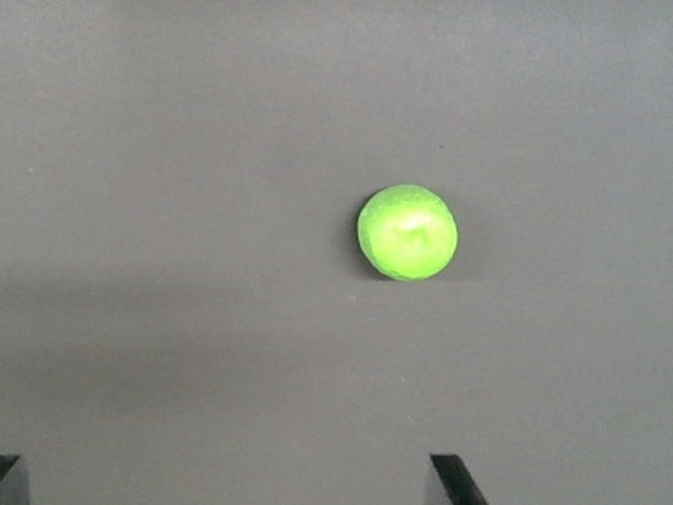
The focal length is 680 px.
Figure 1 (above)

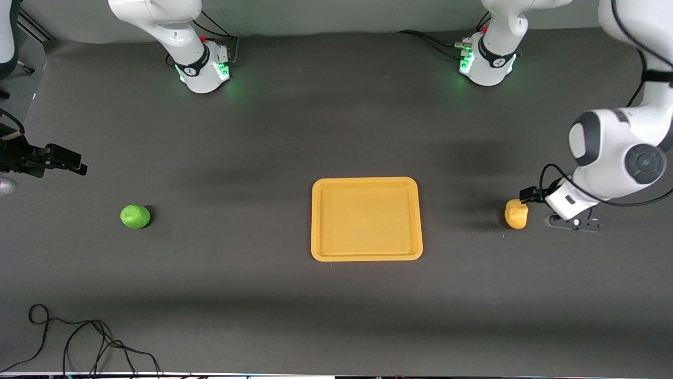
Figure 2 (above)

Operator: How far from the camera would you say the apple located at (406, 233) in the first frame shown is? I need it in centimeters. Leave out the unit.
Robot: 50.7
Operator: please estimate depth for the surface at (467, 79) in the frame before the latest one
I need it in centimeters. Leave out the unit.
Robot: 55.5
